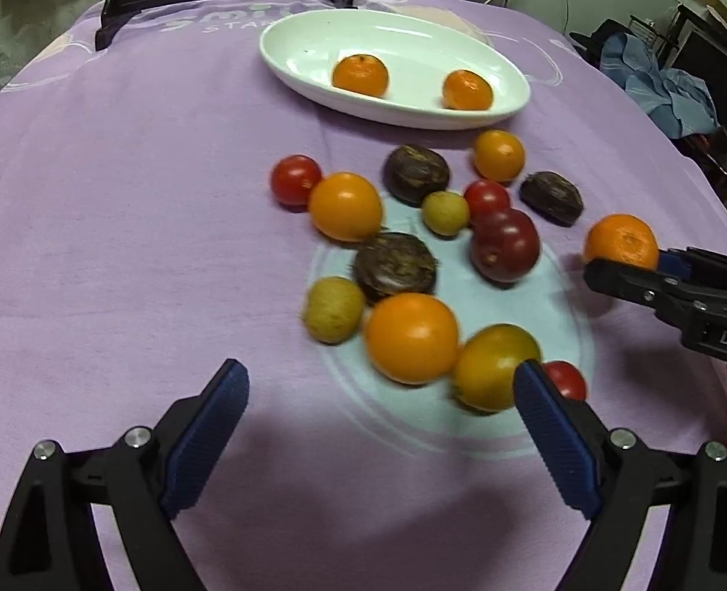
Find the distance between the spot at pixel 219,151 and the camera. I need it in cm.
21.6 centimeters.
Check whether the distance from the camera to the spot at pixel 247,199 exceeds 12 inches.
no
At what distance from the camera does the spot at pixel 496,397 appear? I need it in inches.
About 5.3 inches.
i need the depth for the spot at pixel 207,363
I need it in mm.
149 millimeters.
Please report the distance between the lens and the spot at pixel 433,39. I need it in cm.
34.7 centimeters or so.
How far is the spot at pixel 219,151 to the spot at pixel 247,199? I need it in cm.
The distance is about 5.1 centimeters.
